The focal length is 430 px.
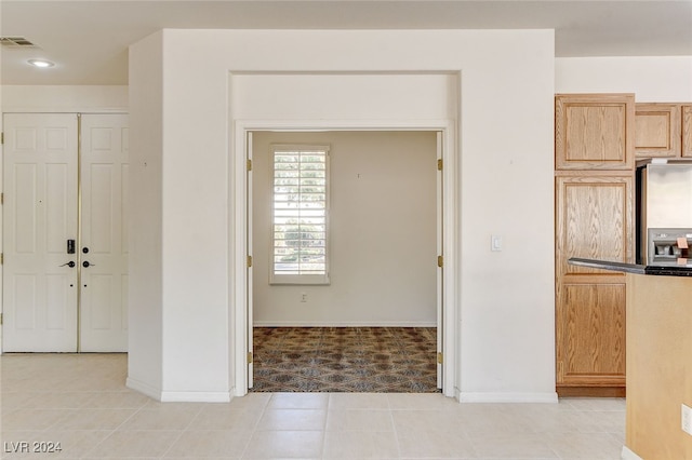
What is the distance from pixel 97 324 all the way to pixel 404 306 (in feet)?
12.0

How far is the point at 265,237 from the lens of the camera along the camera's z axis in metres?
5.80

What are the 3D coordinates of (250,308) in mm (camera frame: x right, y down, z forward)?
(-782, 641, 3527)

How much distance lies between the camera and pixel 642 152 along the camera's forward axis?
3559mm

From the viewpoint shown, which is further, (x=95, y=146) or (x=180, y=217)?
(x=95, y=146)

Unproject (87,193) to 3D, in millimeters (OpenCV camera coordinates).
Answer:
(-2724, -381, 4539)

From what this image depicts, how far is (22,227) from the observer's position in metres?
4.55

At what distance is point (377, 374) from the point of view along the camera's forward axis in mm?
3922

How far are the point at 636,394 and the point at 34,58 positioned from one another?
5162 mm

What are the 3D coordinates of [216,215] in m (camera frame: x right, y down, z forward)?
(-0.98, -0.11, 3.28)

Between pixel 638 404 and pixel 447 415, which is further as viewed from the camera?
pixel 447 415

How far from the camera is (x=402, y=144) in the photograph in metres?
5.82

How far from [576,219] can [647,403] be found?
56.1 inches

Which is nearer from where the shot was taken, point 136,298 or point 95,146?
point 136,298

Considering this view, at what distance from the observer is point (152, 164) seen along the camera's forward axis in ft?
10.9

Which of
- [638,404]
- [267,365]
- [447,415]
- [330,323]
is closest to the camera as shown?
[638,404]

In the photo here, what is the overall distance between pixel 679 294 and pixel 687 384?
16.7 inches

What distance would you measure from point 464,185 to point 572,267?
1.04 metres

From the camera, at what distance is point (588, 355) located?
10.7 ft

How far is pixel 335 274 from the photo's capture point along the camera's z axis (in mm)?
5852

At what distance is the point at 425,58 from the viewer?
3.28m

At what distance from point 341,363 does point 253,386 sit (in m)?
0.96

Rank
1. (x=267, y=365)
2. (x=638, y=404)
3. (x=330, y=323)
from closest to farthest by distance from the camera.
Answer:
1. (x=638, y=404)
2. (x=267, y=365)
3. (x=330, y=323)
